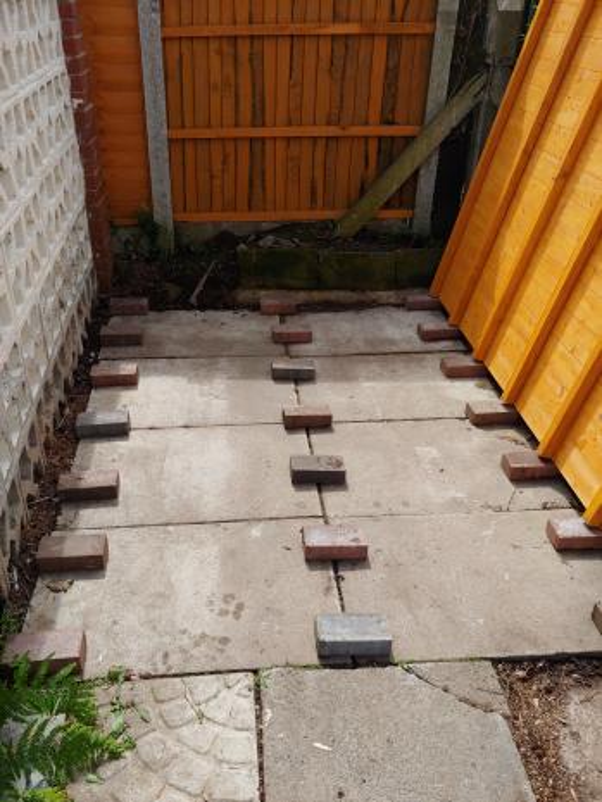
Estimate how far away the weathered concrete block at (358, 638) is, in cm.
302.7
